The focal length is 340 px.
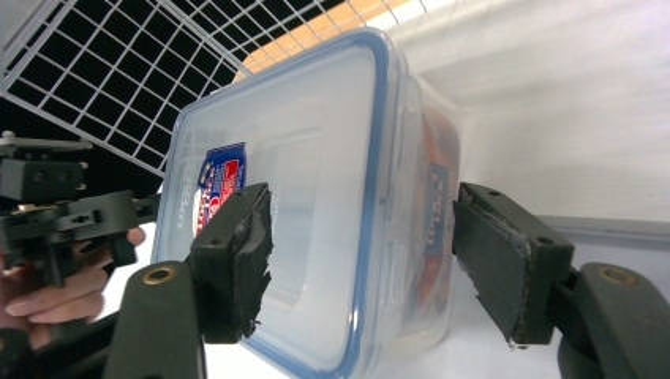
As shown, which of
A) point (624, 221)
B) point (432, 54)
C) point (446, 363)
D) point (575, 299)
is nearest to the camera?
point (575, 299)

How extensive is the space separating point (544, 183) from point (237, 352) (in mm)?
210

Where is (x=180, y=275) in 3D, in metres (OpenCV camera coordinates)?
(-0.029, 0.017, 0.065)

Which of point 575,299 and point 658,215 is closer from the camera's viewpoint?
point 575,299

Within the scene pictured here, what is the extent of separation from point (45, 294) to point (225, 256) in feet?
0.833

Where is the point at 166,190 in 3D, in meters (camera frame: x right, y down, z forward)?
(-0.116, 0.001, 0.236)

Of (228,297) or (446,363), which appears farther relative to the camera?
(446,363)

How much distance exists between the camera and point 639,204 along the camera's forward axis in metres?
0.115

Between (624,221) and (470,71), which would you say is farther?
(470,71)

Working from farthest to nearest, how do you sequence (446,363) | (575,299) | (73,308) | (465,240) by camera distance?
(73,308) → (446,363) → (465,240) → (575,299)

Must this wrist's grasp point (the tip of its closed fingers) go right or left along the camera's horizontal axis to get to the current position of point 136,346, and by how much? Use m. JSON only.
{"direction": "left", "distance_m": 0.038}

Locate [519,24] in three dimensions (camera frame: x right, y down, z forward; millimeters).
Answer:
(99, -89, 183)

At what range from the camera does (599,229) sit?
0.410 feet

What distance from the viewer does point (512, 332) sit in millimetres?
74

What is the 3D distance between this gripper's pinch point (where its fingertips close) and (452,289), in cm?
7.4

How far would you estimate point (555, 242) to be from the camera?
68mm

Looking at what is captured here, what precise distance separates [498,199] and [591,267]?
0.028 m

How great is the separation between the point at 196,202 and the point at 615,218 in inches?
7.64

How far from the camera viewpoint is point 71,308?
24.9 cm

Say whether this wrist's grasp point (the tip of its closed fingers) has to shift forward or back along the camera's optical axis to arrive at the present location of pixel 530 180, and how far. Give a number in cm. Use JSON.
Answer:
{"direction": "forward", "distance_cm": 2.9}

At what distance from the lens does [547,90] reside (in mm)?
155

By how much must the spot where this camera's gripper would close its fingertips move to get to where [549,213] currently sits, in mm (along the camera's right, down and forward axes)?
(74, 3, 19)

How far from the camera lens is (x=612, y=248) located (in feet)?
0.408

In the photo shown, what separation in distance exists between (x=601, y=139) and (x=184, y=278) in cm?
15.2

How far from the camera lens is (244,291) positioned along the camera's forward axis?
74mm

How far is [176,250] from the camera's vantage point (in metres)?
0.208
